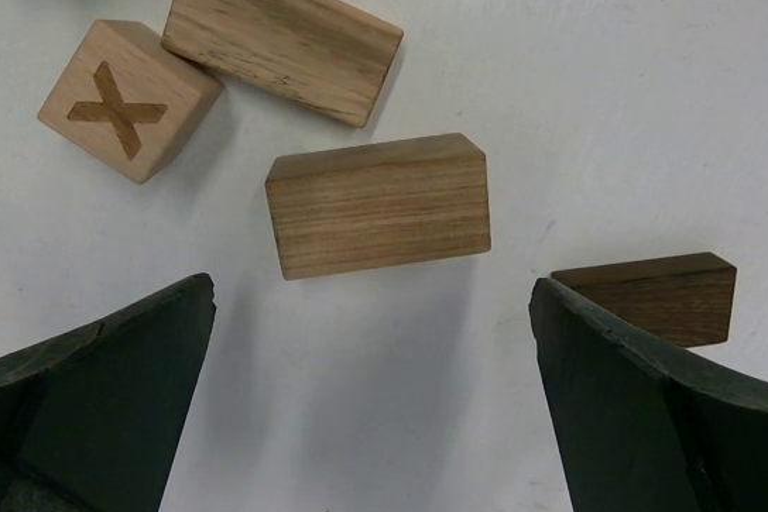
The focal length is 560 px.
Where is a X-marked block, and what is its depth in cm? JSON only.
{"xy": [129, 102], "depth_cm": 13.7}
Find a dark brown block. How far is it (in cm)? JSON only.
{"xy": [678, 299], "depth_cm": 18.6}
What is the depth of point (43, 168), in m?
0.169
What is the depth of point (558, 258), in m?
0.194
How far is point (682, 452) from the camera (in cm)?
7.1
